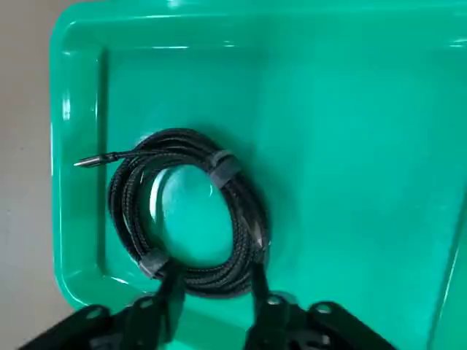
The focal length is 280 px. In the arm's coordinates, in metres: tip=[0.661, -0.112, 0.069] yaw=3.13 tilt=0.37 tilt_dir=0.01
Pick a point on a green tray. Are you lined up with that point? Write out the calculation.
Green tray: at (350, 146)
Going straight down, the gripper lands at: (247, 245)
Gap right in the picture ≈ 0.065 m
Gap up in the picture ≈ 0.069 m
Picture right, in the arm's axes = (cos(yaw), sin(yaw)) = (cos(3.13), sin(3.13)) = (-1.000, 0.012)
Picture up, in the arm's axes = (-sin(yaw), cos(yaw)) = (-0.012, -1.000)
Move = gap right × picture right + gap up × picture up = 0.065 × (-1.000, 0.012) + 0.069 × (-0.012, -1.000) = (-0.066, -0.068) m
New position = tip + move = (0.661, -0.112) + (-0.066, -0.068) = (0.595, -0.180) m
Length of the move = √((-0.066)² + (-0.068)²) = 0.095 m
Lined up (within 0.02 m)? 0.095 ≥ 0.02, so no
